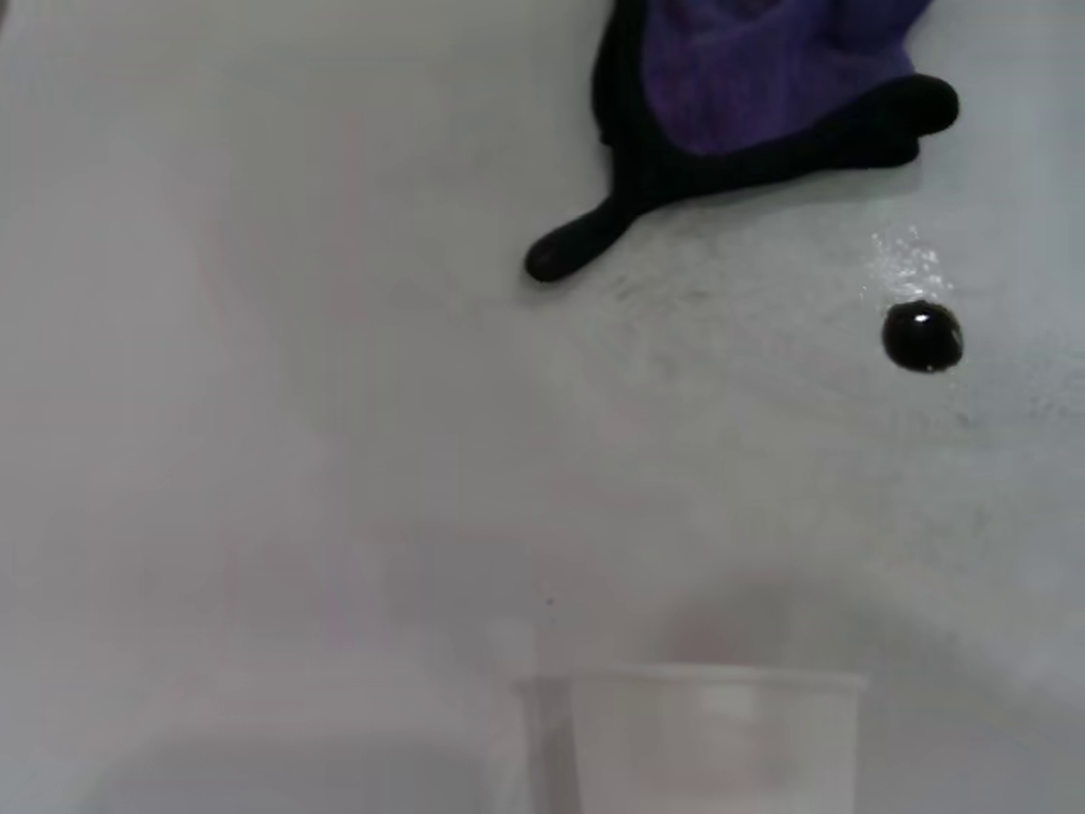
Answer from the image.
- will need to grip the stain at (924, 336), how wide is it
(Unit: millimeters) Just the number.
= 24
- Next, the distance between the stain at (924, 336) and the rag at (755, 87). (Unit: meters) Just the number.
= 0.103
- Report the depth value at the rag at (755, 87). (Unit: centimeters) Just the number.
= 35.7
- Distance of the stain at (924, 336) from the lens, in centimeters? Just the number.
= 33.0
